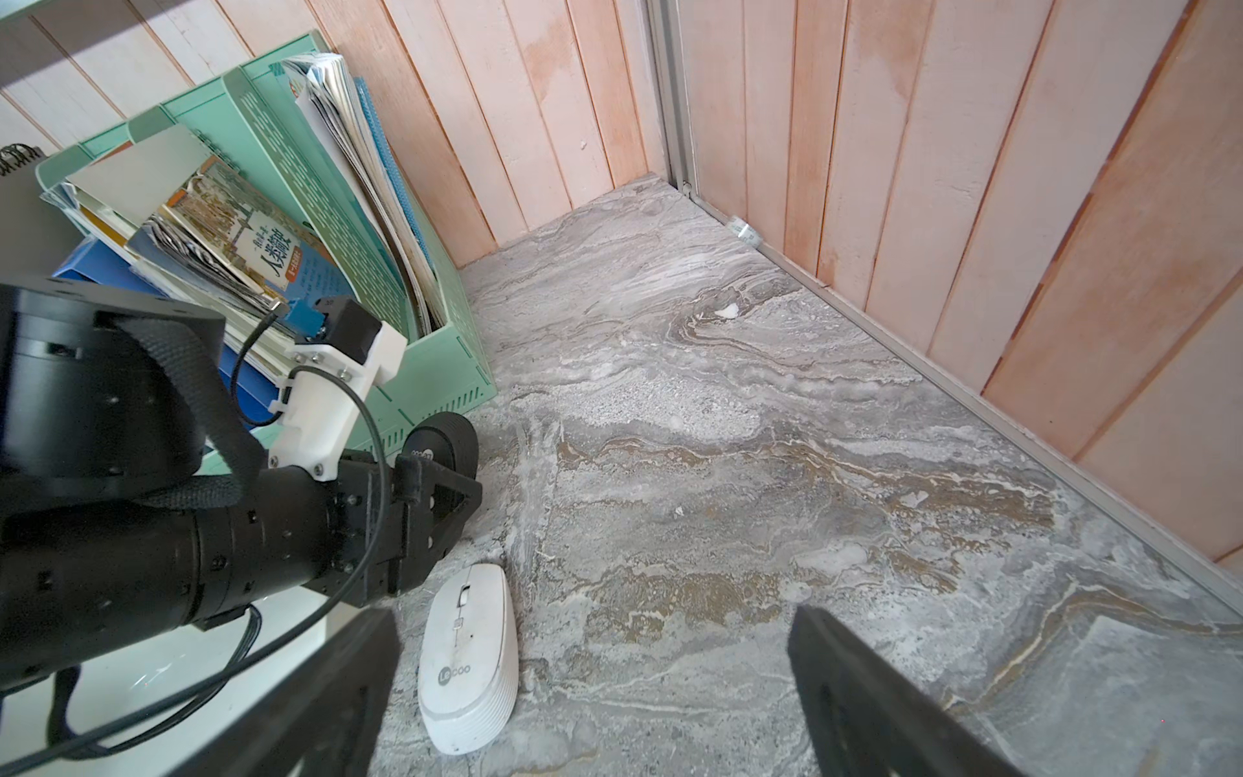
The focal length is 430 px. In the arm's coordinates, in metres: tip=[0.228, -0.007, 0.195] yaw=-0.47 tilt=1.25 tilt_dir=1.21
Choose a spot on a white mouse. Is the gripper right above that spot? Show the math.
White mouse: at (468, 662)
Where the gripper would land: (713, 746)
Offset right in the picture ~ -0.134 m
Offset up in the picture ~ 0.038 m
Picture right, in the arm's axes = (cos(yaw), sin(yaw)) = (cos(-0.47), sin(-0.47)) = (0.892, -0.453)
Picture up, in the arm's axes = (-sin(yaw), cos(yaw)) = (0.453, 0.892)
Move = offset right * picture right + offset up * picture up = -0.134 * (0.892, -0.453) + 0.038 * (0.453, 0.892) = (-0.102, 0.095) m
Goal = tip + move = (0.228, -0.007) + (-0.102, 0.095) = (0.126, 0.088) m
Distance to move = sqrt((-0.102)**2 + 0.095**2) = 0.139 m
Lined up (within 0.02 m)? 0.139 >= 0.02, so no
